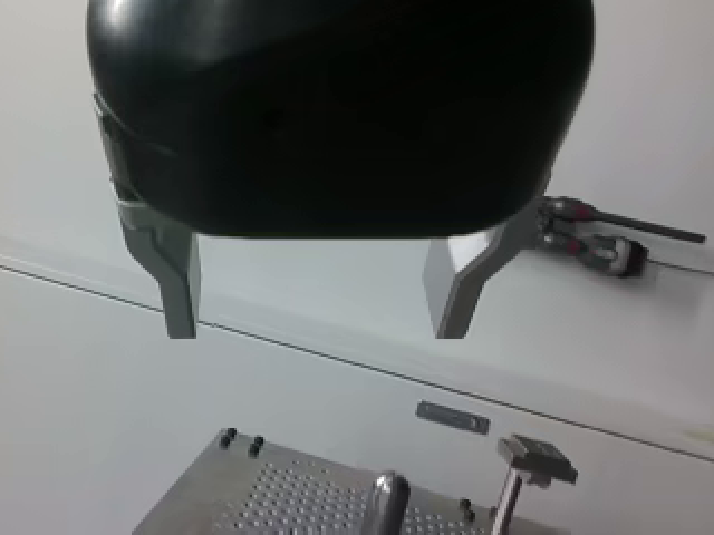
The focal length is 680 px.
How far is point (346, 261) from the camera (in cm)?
138.2
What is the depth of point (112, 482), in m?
1.228
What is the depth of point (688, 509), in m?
1.057
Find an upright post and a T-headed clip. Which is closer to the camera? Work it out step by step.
Upright post: pixel (389, 502), depth ≈ 20.7 cm
T-headed clip: pixel (536, 462), depth ≈ 46.4 cm
Depths: 20.7 < 46.4
Answer: upright post
